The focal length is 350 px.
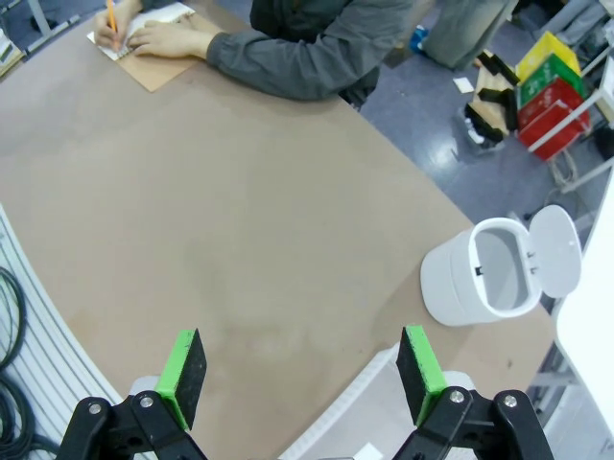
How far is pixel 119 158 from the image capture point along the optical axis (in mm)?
495

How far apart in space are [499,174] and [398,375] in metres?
1.70

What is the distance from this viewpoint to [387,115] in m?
1.72

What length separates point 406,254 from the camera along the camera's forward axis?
52.8cm

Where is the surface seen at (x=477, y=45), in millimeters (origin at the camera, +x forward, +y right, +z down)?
(1656, 1007, -1150)

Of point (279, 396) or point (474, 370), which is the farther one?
point (474, 370)

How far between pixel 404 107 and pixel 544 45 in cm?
134.2

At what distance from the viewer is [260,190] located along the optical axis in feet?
1.70

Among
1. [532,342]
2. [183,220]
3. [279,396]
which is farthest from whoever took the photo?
[532,342]

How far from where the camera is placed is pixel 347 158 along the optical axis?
56.1 cm

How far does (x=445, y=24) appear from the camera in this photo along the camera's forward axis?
1636mm

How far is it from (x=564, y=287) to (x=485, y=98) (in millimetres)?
1961

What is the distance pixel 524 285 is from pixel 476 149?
158.4 centimetres

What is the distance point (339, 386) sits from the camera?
455 mm

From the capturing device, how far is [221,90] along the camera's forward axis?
56.2cm

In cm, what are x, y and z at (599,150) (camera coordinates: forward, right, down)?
(207.3, 242.0, -73.8)

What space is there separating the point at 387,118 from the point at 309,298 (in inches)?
58.28

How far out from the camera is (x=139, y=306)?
44.0 cm

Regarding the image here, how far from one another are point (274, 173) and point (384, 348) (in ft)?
1.02

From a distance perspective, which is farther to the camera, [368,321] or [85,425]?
[368,321]

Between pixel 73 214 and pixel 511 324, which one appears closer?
pixel 73 214

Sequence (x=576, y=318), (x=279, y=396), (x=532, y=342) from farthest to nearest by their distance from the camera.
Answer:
(x=576, y=318), (x=532, y=342), (x=279, y=396)

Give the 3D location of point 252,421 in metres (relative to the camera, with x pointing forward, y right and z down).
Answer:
(0.422, -0.073, 0.244)
